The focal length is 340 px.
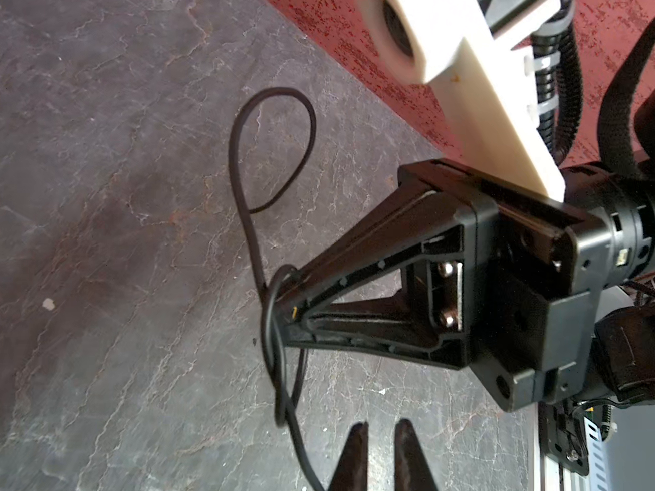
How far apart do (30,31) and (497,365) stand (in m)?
0.429

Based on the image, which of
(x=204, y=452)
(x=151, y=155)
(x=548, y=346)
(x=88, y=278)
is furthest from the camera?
(x=151, y=155)

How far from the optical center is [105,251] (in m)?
0.271

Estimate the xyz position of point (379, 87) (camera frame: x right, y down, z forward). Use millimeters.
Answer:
(95, -257, 586)

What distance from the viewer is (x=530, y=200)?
0.347 feet

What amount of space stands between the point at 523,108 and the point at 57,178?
0.313 meters

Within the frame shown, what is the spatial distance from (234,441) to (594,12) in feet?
1.959

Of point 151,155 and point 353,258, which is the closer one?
point 353,258

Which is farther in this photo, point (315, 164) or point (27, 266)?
point (315, 164)

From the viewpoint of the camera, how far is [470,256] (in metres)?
0.111

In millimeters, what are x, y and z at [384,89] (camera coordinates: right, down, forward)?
(103, -254, 584)

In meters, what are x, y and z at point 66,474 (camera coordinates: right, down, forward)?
(-0.139, 0.117, 0.210)

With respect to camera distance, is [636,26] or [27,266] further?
[636,26]

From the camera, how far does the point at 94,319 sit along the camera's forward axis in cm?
24.9

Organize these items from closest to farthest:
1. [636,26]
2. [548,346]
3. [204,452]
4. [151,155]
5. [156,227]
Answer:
[548,346] → [204,452] → [156,227] → [151,155] → [636,26]

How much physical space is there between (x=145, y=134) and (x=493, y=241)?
31.7 cm

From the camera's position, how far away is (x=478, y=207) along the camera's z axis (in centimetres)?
10.7

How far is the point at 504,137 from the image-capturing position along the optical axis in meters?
0.106

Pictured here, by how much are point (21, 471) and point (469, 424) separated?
327 millimetres

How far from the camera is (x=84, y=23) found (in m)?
0.357

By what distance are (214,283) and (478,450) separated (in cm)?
28.7

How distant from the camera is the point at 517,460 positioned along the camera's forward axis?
1.063ft

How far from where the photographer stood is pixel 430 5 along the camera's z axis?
89 mm
